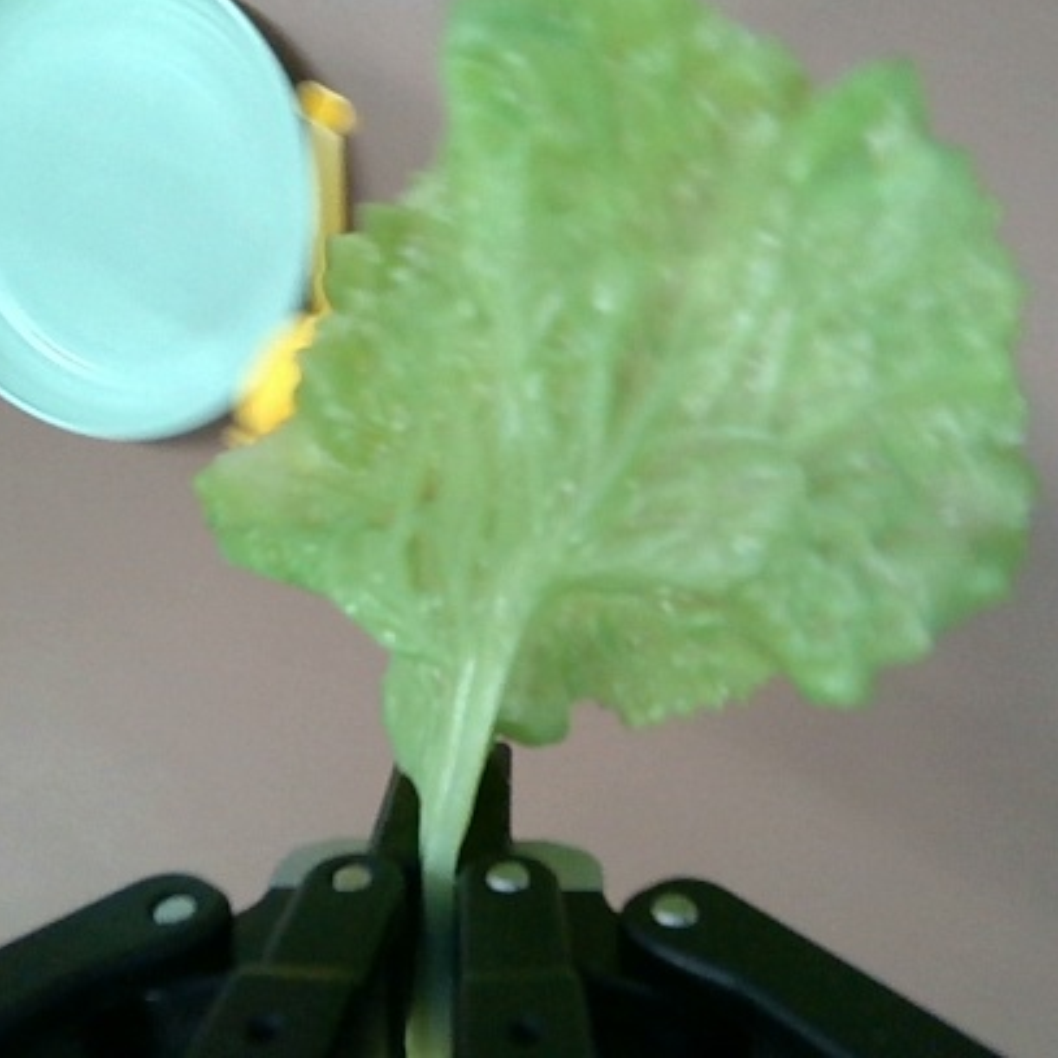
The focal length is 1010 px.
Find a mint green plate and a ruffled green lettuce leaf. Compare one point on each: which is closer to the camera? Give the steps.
Mint green plate: at (92, 175), depth ≈ 42.3 cm
Ruffled green lettuce leaf: at (677, 435), depth ≈ 14.1 cm
Depths: 14.1 < 42.3
Closer to the camera: ruffled green lettuce leaf
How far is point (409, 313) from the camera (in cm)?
14.4
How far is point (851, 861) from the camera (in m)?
0.419
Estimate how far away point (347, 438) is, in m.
0.149
